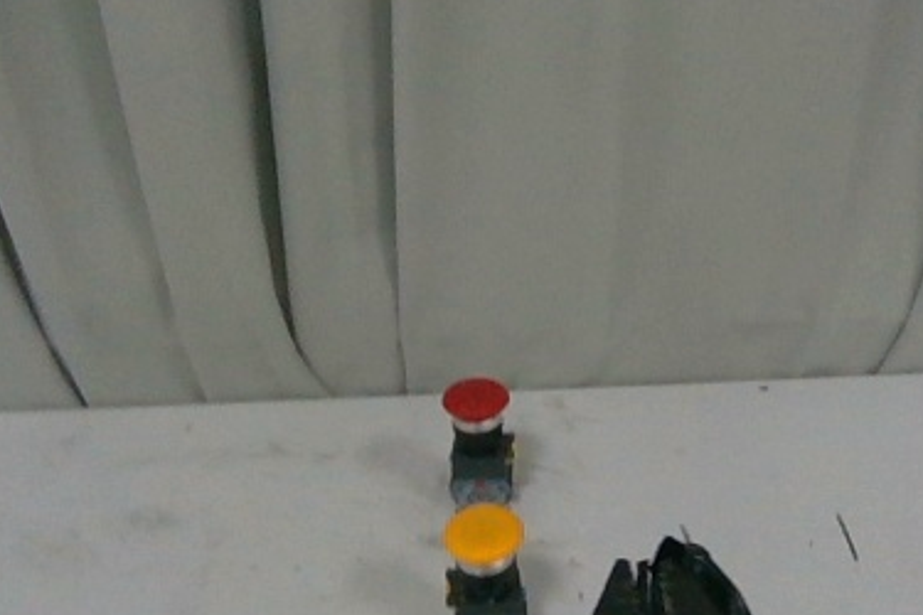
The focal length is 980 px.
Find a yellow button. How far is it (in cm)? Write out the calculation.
Pixel: (483, 537)
Edges: (446, 536), (523, 536)
Apparent size = 523 - 446 = 77 px
Real size ~ 3.6 cm
Depth = focal length * real size / apparent size = 980 * 3.6 / 77 = 45.8 cm
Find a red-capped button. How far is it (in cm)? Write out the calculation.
Pixel: (478, 397)
Edges: (444, 399), (508, 399)
Apparent size = 508 - 444 = 64 px
Real size ~ 3.6 cm
Depth = focal length * real size / apparent size = 980 * 3.6 / 64 = 55.1 cm
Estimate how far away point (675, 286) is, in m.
0.64
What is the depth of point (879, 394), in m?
0.68
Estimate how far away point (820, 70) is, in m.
0.54
